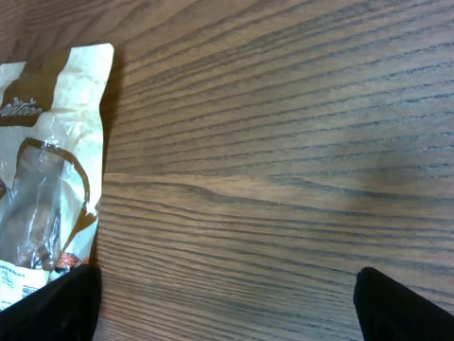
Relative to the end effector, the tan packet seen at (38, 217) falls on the left.
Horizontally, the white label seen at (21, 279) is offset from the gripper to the left.
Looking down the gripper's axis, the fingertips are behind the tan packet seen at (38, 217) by 4 in.
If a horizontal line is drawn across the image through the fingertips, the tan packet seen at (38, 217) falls above it.
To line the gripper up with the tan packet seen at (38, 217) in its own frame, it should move 5 in left and 2 in down.
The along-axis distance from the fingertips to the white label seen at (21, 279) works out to 3 in.
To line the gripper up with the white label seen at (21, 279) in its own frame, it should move 6 in left and 3 in down.
